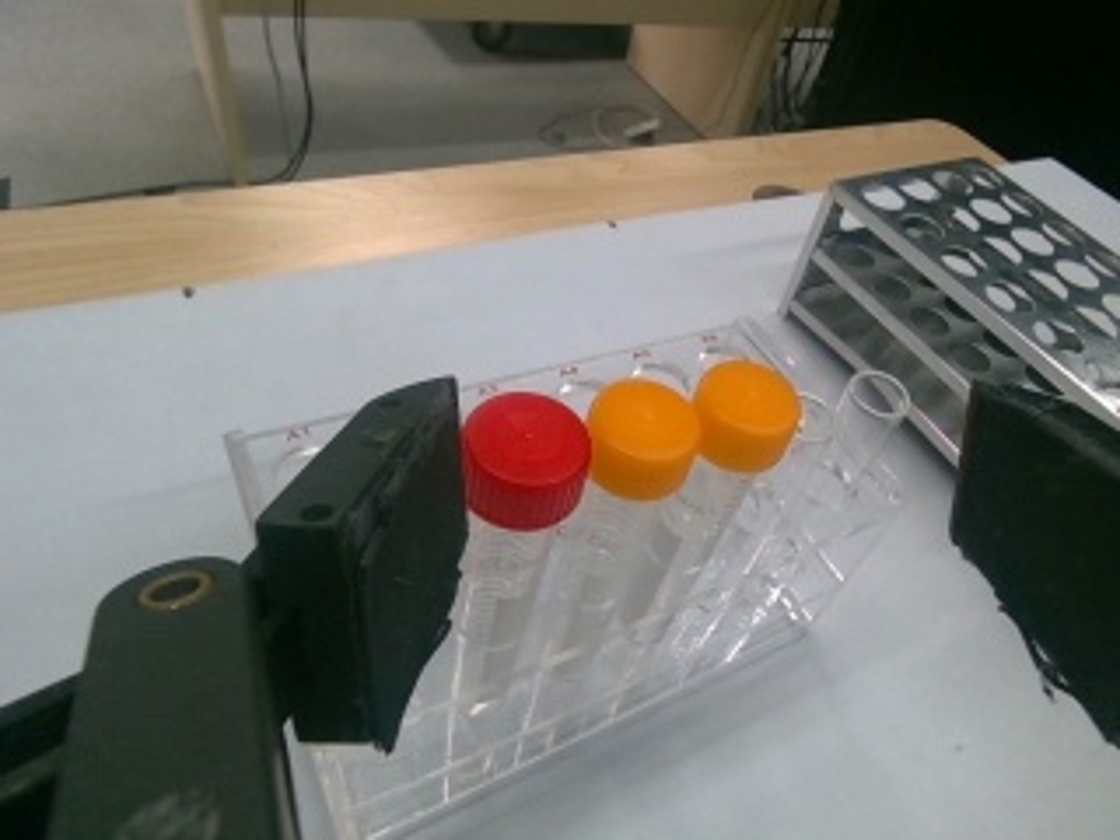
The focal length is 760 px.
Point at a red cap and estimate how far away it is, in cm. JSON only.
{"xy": [526, 446], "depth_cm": 11.8}
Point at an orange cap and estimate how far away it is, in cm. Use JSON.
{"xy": [642, 414], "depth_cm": 13.6}
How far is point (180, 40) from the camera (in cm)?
190.9
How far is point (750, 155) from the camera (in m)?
0.533
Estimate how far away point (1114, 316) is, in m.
0.290
